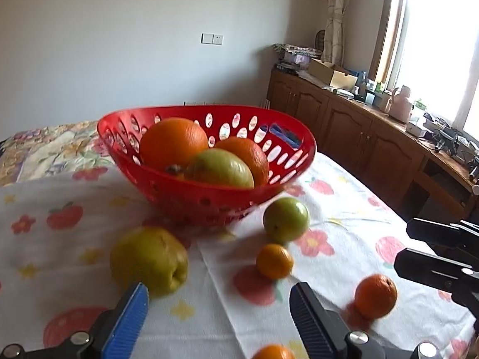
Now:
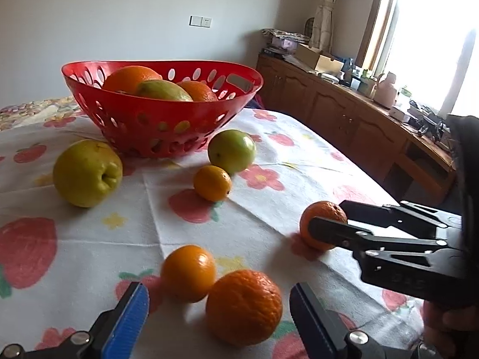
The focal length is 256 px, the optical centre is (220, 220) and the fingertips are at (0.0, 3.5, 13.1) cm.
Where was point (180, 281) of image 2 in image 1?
out of view
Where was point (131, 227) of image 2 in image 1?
[202, 316]
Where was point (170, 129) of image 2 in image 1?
[230, 208]
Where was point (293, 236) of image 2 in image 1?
[348, 308]
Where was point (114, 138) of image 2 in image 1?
[165, 210]
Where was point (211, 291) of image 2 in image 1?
out of view
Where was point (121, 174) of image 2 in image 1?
[188, 265]
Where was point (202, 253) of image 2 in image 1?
[283, 349]
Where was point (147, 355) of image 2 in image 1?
out of view
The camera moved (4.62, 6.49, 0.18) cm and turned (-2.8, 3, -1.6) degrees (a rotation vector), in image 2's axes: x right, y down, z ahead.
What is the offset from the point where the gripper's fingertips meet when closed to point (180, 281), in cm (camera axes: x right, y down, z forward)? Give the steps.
Match in image 1: out of view, so can't triangulate
Estimated depth ≈ 14.7 cm
Right of the camera = (x - centre x) * depth / focal length = (180 - 220) * 14.7 / 256 = -2.3 cm
Down from the camera = (y - centre y) * depth / focal length = (281 - 220) * 14.7 / 256 = 3.5 cm
From the fingertips = (right, down, depth) - fingertips = (-2.3, 3.5, 14.7) - (0.0, 3.5, 13.1) = (-2.3, 0.0, 1.6) cm
Between the fingers? no
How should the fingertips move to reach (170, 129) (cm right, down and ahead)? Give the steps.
Match in image 1: (230, 208)
Lens distortion: too large to triangulate
Estimated depth ≈ 22.9 cm
Right of the camera ≈ -4.8 cm
Down from the camera ≈ -8.7 cm
From the fingertips = (right, down, depth) - fingertips = (-4.8, -8.7, 22.9) - (0.0, 3.5, 13.1) = (-4.8, -12.2, 9.8) cm
Between the fingers? no
